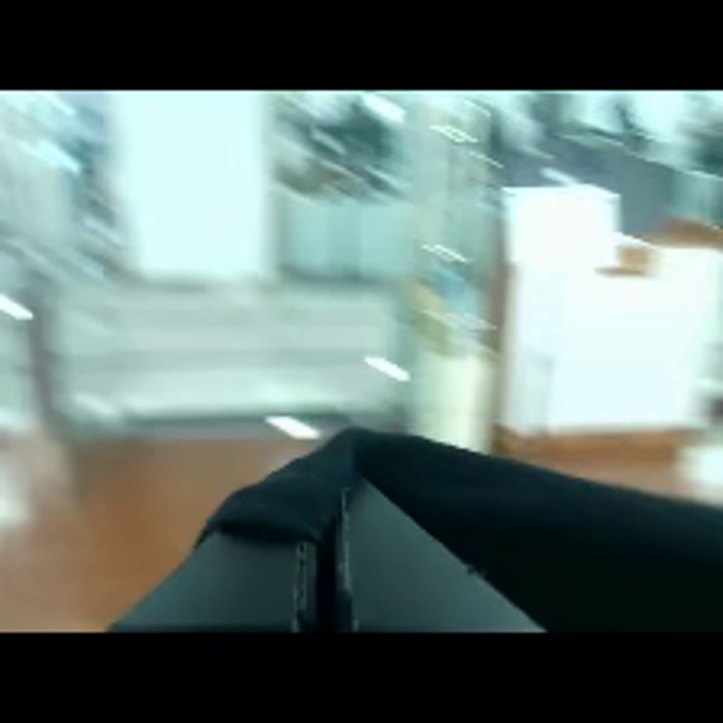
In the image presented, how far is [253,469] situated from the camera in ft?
4.67

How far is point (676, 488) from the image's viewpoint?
1.50 meters

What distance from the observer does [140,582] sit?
1104mm
